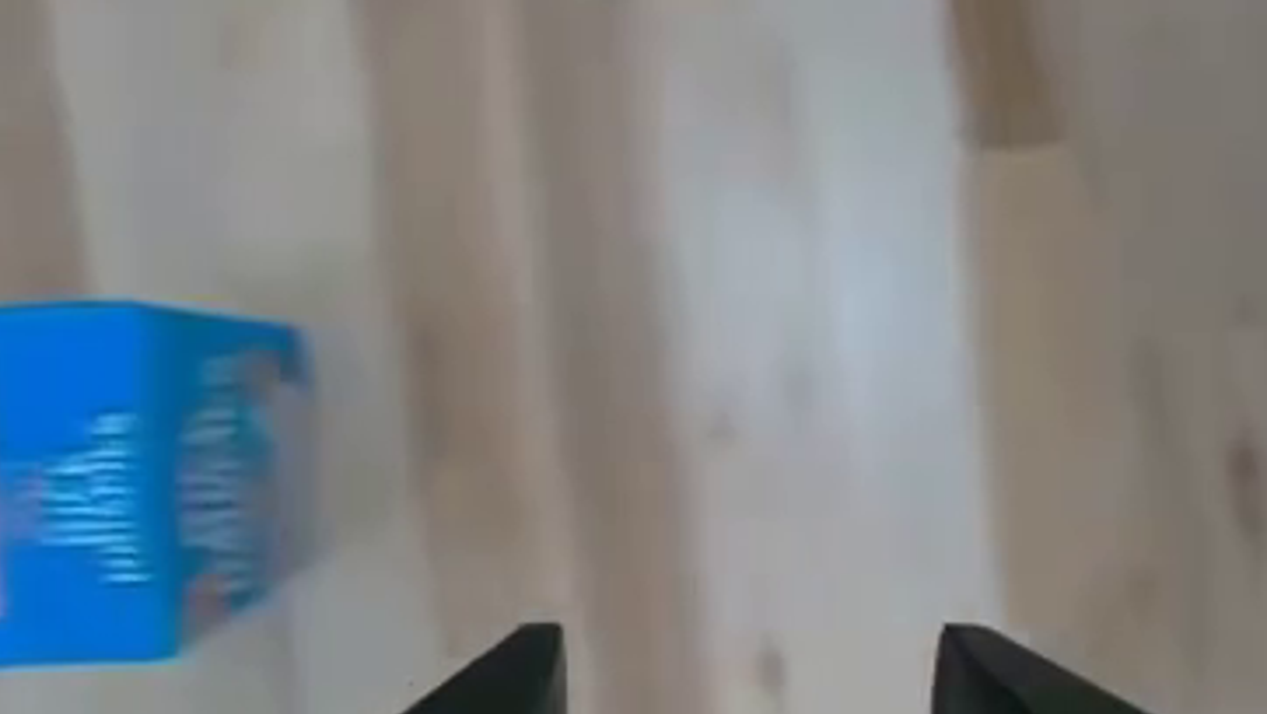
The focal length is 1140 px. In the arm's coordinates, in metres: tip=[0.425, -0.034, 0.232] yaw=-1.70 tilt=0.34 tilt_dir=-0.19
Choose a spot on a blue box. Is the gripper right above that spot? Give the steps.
Blue box: pixel (96, 484)
Where the gripper would land: (670, 531)
Gap right in the image ≈ -0.117 m
Gap up in the image ≈ 0.016 m
Image right, in the arm's axes = (cos(yaw), sin(yaw)) = (cos(-1.70), sin(-1.70)) = (-0.129, -0.992)
Image up, in the arm's axes = (-sin(yaw), cos(yaw)) = (0.992, -0.129)
Move = gap right × image right + gap up × image up = -0.117 × (-0.129, -0.992) + 0.016 × (0.992, -0.129) = (0.031, 0.114) m
Goal = tip + move = (0.425, -0.034) + (0.031, 0.114) = (0.456, 0.080) m
Distance to move = √(0.031² + 0.114²) = 0.118 m
Lined up (within 0.02 m)? 0.118 ≥ 0.02, so no
